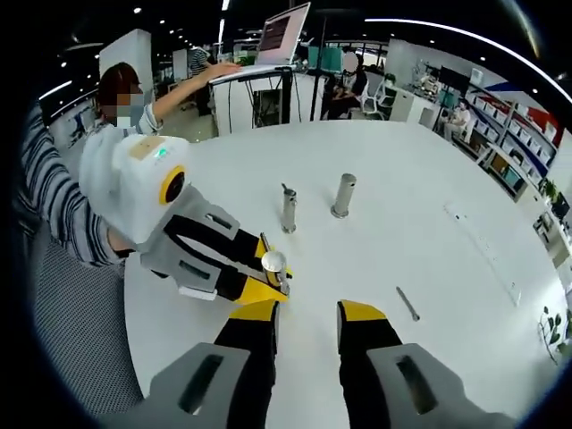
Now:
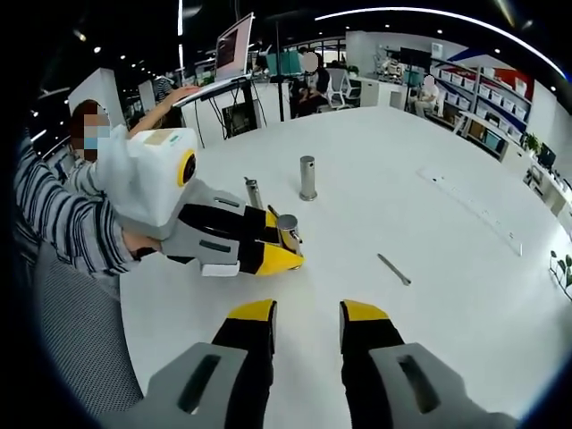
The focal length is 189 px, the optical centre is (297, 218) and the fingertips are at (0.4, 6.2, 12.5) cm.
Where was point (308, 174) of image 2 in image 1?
[346, 193]
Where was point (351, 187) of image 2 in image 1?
[382, 210]
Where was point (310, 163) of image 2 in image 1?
[351, 183]
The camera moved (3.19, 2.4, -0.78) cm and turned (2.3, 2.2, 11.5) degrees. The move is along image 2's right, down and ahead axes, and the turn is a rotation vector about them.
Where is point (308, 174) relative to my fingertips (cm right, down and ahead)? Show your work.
In image 1: (346, 193)
Lens distortion: small
Without the rotation = (346, 193) rotated by (-2.3, -2.2, -11.5) degrees = (333, 192)
Shift in x = 333 - 308 = 25 px
Pixels from centre = 333 - 297 = 36 px
Depth = (focal length · move right - pixels from centre · move ahead) / shift = (189 · 3.19 - 36 · (-0.78)) / 25 = (602.91 - (-28.08)) / 25 = 630.99 / 25 = 25.2 cm
Right of the camera = (x - centre x) · depth / focal length = (308 - 297) · 25.2 / 189 = 1.5 cm
Down from the camera = (y - centre y) · depth / focal length = (174 - 218) · 25.2 / 189 = -5.9 cm
Offset = (right, down, depth) - fingertips = (1.5, -5.9, 25.2) - (0.4, 6.2, 12.5) = (1.1, -12.1, 12.7) cm
Is that point where the fingertips would close? no
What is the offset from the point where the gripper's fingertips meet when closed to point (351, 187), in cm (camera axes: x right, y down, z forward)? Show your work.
In image 1: (382, 210)
Lens distortion: too large to triangulate
Depth by eye ≈ 30.1 cm
Right of the camera ≈ 9.0 cm
Down from the camera ≈ -5.2 cm
Offset = (right, down, depth) - fingertips = (9.0, -5.2, 30.1) - (0.4, 6.2, 12.5) = (8.6, -11.4, 17.6) cm
Is that point where the fingertips would close? no
